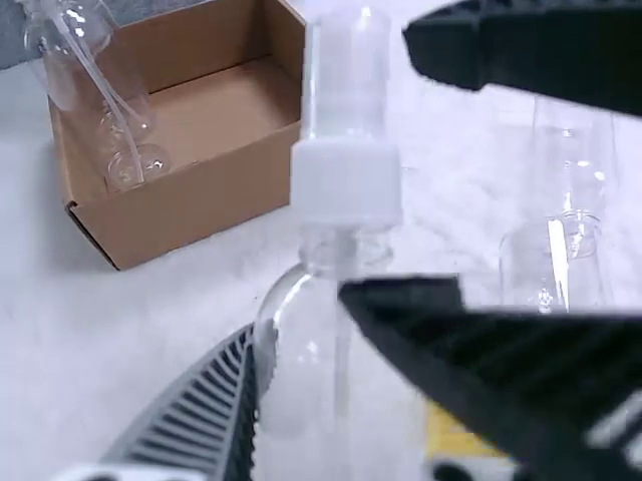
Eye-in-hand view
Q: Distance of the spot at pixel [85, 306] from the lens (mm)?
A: It's 229 millimetres away.
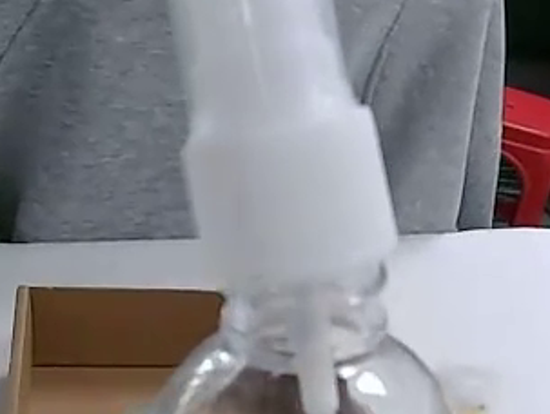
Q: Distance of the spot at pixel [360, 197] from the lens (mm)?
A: It's 94 millimetres away.
